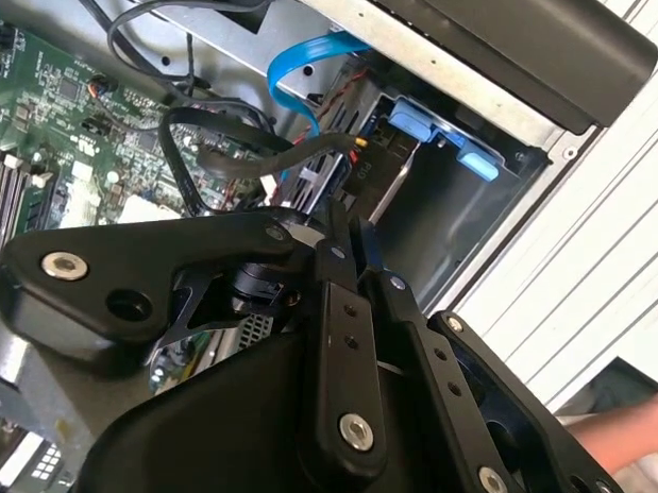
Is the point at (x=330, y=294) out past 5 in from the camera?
No
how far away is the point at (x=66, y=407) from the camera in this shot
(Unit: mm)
62
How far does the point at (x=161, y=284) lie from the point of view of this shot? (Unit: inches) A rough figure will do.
3
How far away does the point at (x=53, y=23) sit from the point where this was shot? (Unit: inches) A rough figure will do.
11
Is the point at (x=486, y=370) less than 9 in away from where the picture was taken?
Yes
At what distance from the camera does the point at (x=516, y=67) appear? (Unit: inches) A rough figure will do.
6
